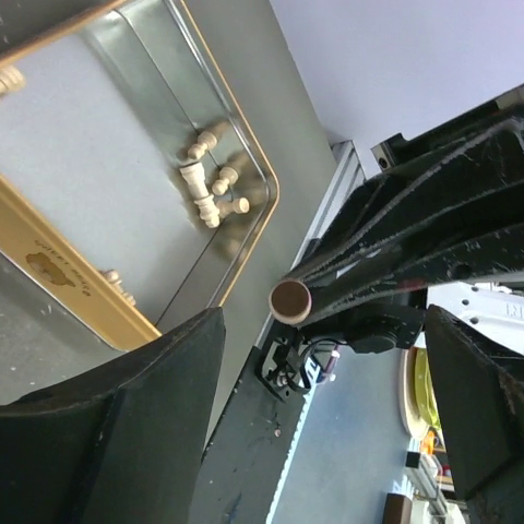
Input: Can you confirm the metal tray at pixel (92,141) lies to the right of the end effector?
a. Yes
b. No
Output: b.
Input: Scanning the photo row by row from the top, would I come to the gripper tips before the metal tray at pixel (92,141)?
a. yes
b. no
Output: b.
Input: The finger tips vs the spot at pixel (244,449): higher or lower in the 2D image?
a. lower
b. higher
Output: b.
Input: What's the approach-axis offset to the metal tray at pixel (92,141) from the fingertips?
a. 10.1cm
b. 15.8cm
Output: b.
